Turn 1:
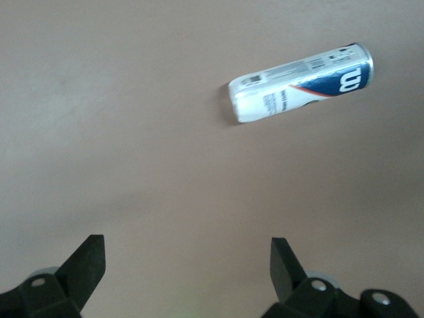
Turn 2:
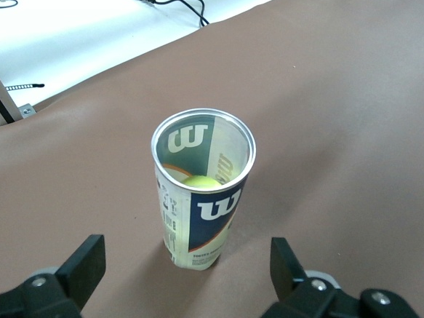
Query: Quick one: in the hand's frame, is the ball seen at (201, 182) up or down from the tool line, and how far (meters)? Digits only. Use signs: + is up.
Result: 0.020
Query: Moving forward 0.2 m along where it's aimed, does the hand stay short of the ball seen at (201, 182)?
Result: no
